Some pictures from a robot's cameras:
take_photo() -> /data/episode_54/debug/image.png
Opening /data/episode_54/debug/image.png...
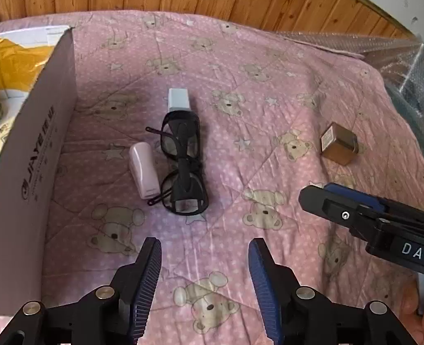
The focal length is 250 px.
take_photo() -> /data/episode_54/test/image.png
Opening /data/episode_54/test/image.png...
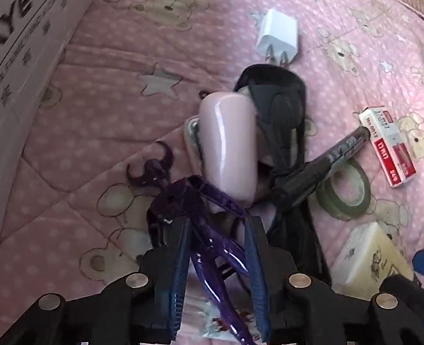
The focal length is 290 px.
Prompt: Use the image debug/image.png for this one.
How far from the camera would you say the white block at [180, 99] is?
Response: 13.7 inches.

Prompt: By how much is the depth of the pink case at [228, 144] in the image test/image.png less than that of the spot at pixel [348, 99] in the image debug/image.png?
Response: 16.0 inches.

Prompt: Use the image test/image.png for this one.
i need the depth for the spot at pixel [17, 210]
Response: 4.7 inches.

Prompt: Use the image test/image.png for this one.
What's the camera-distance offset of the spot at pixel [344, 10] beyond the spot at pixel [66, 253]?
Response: 7.6 inches.

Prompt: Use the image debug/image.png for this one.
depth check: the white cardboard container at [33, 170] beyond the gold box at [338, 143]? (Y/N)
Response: N.

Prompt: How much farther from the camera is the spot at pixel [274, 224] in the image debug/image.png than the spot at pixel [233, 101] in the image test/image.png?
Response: 6.5 inches.

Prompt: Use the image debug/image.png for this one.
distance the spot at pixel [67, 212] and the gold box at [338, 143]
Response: 15.2 inches.

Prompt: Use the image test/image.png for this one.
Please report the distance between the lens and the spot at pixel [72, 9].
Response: 5.6 inches.

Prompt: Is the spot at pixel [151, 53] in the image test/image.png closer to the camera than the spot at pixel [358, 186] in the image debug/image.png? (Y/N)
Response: Y.

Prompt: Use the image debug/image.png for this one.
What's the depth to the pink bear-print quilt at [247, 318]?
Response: 9.1 inches.

